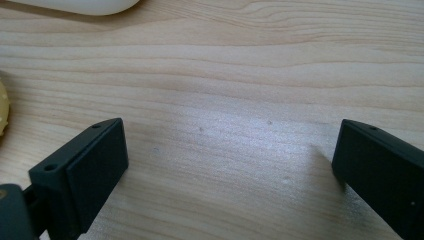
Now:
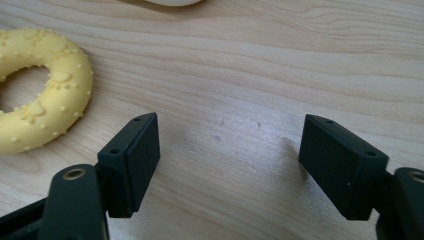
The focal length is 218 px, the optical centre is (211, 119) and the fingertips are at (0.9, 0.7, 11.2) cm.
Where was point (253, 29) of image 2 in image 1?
[190, 30]
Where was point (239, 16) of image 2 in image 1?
[175, 19]
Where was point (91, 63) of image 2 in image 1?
[7, 86]
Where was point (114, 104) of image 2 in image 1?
[38, 128]
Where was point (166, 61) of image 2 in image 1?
[98, 74]
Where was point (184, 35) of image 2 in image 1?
[117, 44]
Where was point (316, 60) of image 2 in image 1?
[258, 55]
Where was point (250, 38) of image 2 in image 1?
[188, 40]
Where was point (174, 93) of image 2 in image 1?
[107, 108]
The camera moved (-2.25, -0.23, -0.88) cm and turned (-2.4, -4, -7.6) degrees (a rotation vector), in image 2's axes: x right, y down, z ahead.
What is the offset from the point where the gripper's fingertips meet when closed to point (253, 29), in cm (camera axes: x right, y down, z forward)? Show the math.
Same point in image 1: (190, 30)
Lens distortion: small
Without the rotation = (190, 30) rotated by (2.4, 4, 7.6) degrees = (218, 18)
Shift in x = 218 - 253 = -35 px
Pixels from centre = 218 - 211 = 7 px
Depth = (focal length * move right - pixels from centre * move ahead) / shift = (218 * (-2.25) - 7 * (-0.88)) / (-35) = (-490.5 - (-6.16)) / (-35) = -484.34 / (-35) = 13.8 cm
Right of the camera = (x - centre x) * depth / focal length = (253 - 211) * 13.8 / 218 = 2.7 cm
Down from the camera = (y - centre y) * depth / focal length = (29 - 119) * 13.8 / 218 = -5.7 cm
From the fingertips = (right, down, depth) - fingertips = (2.7, -5.7, 13.8) - (0.9, 0.7, 11.2) = (1.8, -6.4, 2.6) cm
If I closed now, would that point be between the fingertips? no
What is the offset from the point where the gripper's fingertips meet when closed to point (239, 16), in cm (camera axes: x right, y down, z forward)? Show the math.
Same point in image 1: (175, 19)
Lens distortion: small
Without the rotation = (175, 19) rotated by (2.4, 4, 7.6) degrees = (204, 6)
Shift in x = 204 - 239 = -35 px
Pixels from centre = 204 - 211 = -7 px
Depth = (focal length * move right - pixels from centre * move ahead) / shift = (218 * (-2.25) - (-7) * (-0.88)) / (-35) = (-490.5 - 6.16) / (-35) = -496.66 / (-35) = 14.2 cm
Right of the camera = (x - centre x) * depth / focal length = (239 - 211) * 14.2 / 218 = 1.8 cm
Down from the camera = (y - centre y) * depth / focal length = (16 - 119) * 14.2 / 218 = -6.7 cm
From the fingertips = (right, down, depth) - fingertips = (1.8, -6.7, 14.2) - (0.9, 0.7, 11.2) = (0.9, -7.4, 3.0) cm
If I closed now, would that point be between the fingertips? no
